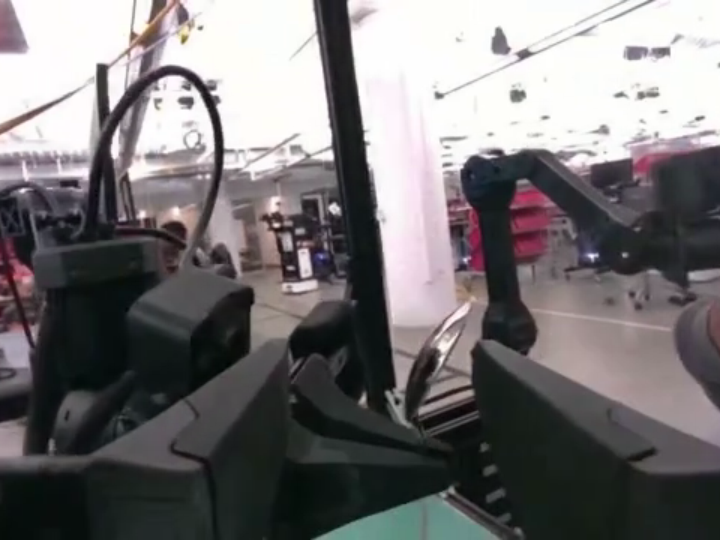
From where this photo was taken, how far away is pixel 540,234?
18.3 ft

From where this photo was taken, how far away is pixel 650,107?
15.7 ft

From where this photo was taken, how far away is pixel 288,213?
17.7 ft

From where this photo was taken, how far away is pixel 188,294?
0.7 ft

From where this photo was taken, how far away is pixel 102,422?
0.8 ft

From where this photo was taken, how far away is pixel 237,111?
16.7 ft

